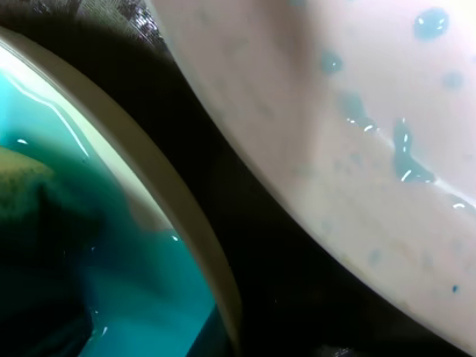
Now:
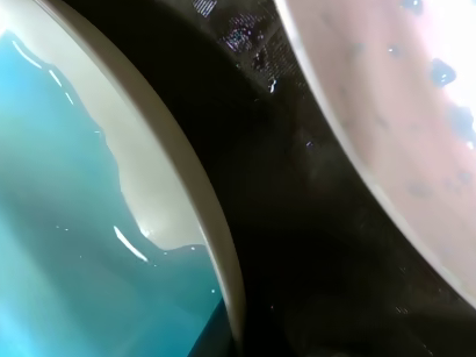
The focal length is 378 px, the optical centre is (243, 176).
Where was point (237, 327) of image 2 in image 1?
on the gripper
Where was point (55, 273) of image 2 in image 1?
hidden
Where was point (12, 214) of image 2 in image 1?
out of view
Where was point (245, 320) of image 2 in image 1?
on the gripper
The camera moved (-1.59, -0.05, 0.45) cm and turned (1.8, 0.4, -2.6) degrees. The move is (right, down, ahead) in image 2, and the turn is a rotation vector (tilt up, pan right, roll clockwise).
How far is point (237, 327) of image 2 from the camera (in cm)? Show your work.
In image 1: it moves with the camera, so can't triangulate
Depth by eye ≈ 7.6 cm
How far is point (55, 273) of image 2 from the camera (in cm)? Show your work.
In image 1: hidden, so can't triangulate
Depth by eye ≈ 12.6 cm
